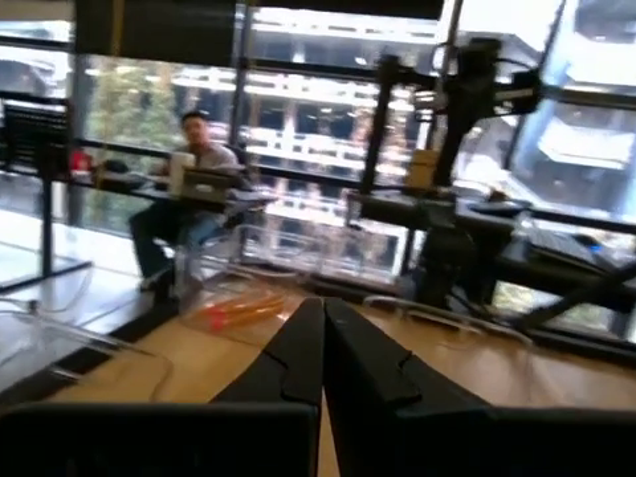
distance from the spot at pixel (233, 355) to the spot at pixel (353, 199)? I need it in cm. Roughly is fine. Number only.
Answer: 86
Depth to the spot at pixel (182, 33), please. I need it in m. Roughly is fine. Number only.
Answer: 3.01
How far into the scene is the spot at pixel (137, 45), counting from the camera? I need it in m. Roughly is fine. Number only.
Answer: 3.08
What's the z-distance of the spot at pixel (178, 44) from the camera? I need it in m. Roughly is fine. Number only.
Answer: 3.03
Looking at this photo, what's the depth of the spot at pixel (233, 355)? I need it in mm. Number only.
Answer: 526
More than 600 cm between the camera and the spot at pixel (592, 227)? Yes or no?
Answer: no
